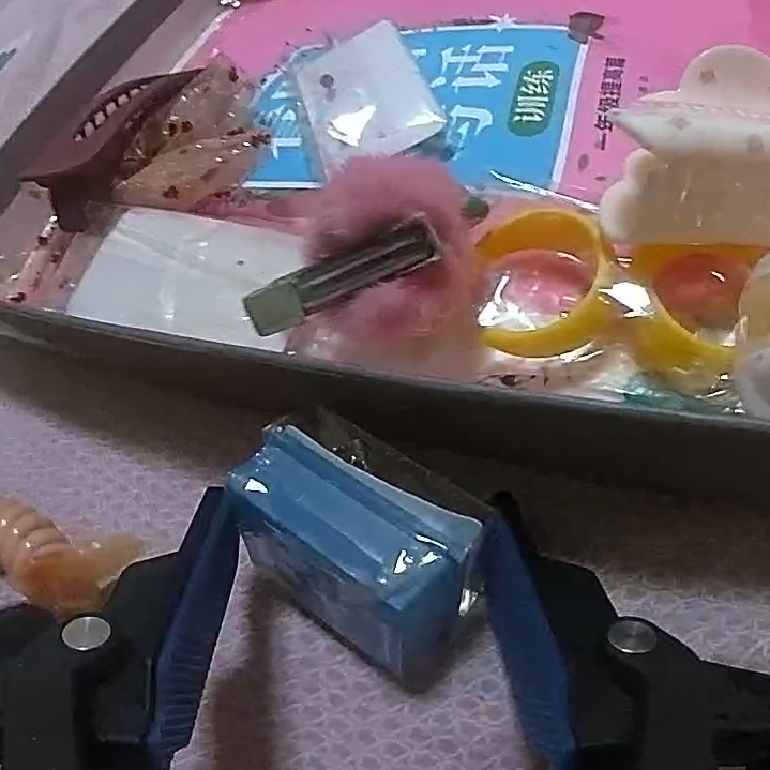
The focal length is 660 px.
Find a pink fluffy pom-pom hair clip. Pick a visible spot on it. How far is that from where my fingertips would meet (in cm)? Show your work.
Where the fingertips would meet: at (364, 527), depth ≈ 12.9 cm
Pink fluffy pom-pom hair clip: at (391, 248), depth ≈ 12.5 cm
Forward = object depth − fingertip depth = 12.5 − 12.9 = -0.4 cm
Right of the fingertips ≈ 0.5 cm
Down from the fingertips ≈ -5.5 cm
Straight-line distance = √(forward² + right² + down²) = √((-0.4)² + 0.5² + (-5.5)²) = 5.5 cm
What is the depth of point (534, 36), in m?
0.202
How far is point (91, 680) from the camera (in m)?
0.067
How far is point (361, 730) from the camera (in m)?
0.109
